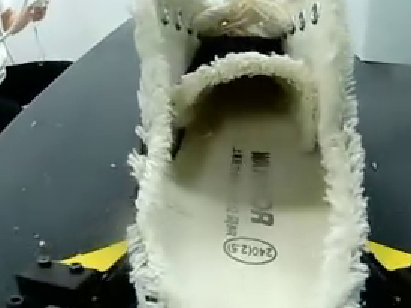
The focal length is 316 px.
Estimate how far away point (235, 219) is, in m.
0.112
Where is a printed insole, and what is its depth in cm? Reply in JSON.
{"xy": [247, 213], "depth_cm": 11.5}
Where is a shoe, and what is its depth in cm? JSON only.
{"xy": [247, 124], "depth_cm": 16.6}
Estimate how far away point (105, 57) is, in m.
0.352
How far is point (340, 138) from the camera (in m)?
0.096
